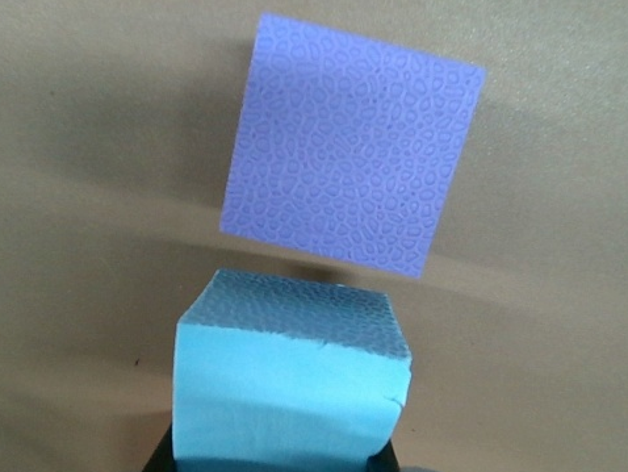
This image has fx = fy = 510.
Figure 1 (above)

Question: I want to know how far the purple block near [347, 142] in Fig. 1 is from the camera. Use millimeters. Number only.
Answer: 136

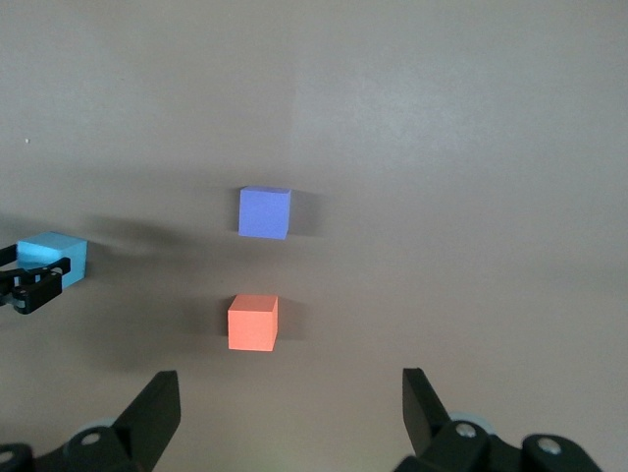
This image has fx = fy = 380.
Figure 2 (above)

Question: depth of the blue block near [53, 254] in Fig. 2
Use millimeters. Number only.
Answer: 503

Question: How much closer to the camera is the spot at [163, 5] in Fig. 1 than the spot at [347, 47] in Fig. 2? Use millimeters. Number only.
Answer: 306

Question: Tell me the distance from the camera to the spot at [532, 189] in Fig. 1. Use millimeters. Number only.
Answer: 198

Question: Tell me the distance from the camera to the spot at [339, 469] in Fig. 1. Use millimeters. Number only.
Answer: 125

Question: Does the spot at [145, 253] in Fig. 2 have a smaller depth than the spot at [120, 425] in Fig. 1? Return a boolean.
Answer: false

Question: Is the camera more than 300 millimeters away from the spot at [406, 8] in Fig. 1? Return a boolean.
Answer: false

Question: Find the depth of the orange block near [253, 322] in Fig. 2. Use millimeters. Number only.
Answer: 525

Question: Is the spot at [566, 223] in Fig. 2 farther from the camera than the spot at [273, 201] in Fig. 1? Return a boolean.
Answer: true

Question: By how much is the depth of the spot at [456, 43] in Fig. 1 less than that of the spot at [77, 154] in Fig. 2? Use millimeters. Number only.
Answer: 348

